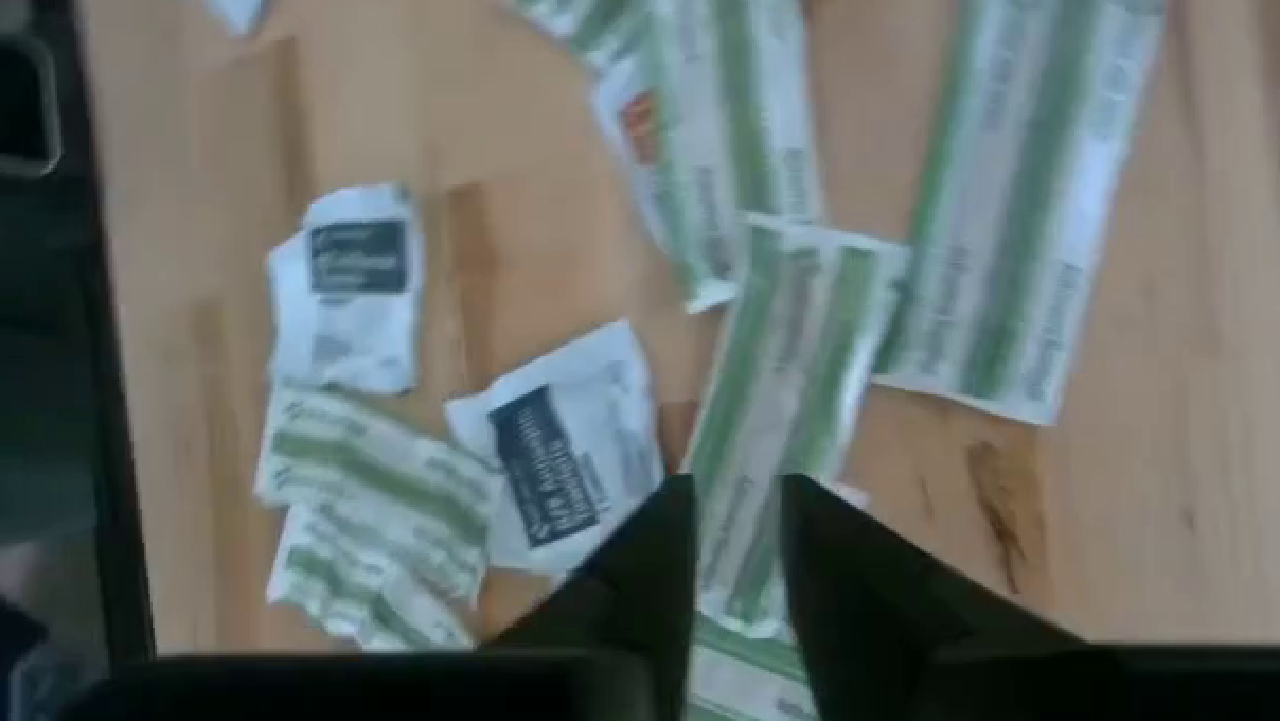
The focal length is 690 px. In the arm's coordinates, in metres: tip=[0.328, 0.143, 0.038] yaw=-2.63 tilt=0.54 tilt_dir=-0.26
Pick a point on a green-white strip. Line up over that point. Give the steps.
Green-white strip: at (778, 372)
Where the gripper would land: (809, 468)
Gap right in the image ≈ -0.007 m
Gap up in the image ≈ 0.021 m
Image right, in the arm's axes = (cos(yaw), sin(yaw)) = (cos(-2.63), sin(-2.63)) = (-0.872, -0.490)
Image up, in the arm's axes = (-sin(yaw), cos(yaw)) = (0.490, -0.872)
Move = gap right × image right + gap up × image up = -0.007 × (-0.872, -0.490) + 0.021 × (0.490, -0.872) = (0.016, -0.015) m
New position = tip + move = (0.328, 0.143) + (0.016, -0.015) = (0.344, 0.128) m
Distance to move = √(0.016² + (-0.015)²) = 0.022 m
Already lined up (within 0.02 m)? 0.022 ≥ 0.02, so no
